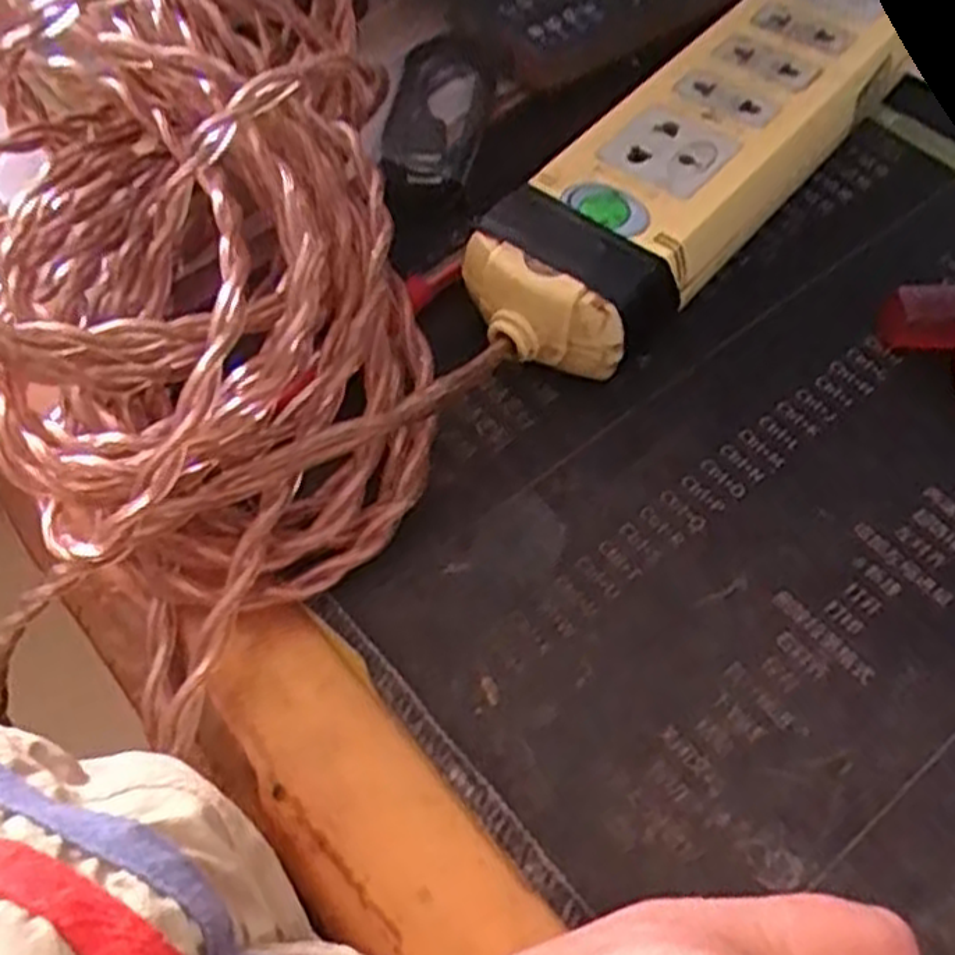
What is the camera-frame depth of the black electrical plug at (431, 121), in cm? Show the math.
Edge pixels: (462, 38), (416, 187)
Actual span across the view ≈ 5.6 cm
Apparent span = √((462 - 416)² + (187 - 38)²) = 156 px
Focal length ≈ 980 px
Distance = focal length · actual span / apparent span = 980 · 5.6 / 156 = 35.2 cm
